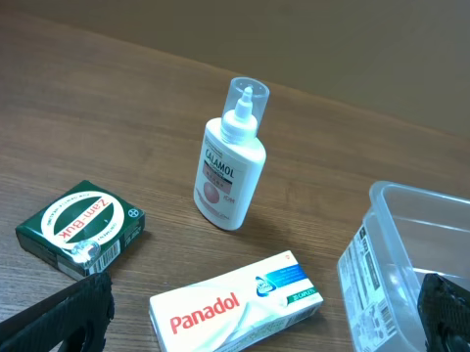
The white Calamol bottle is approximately 5.6 cm in width.
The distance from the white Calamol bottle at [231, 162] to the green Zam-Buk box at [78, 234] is 12.3 cm.
